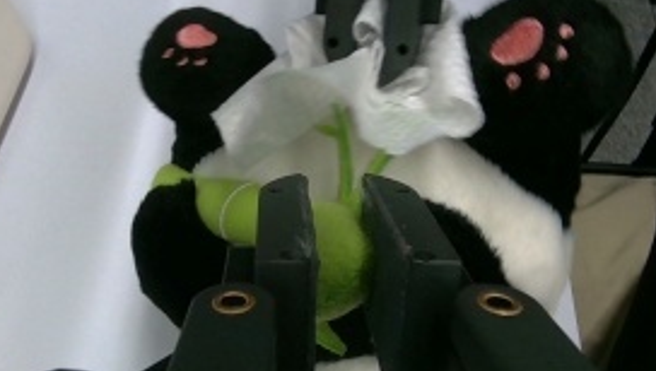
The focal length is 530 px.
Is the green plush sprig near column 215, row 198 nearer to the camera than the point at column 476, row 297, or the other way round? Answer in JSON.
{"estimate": "point at column 476, row 297"}
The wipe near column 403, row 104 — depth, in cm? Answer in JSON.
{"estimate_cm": 13.2}
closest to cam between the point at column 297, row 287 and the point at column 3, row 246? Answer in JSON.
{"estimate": "point at column 297, row 287"}
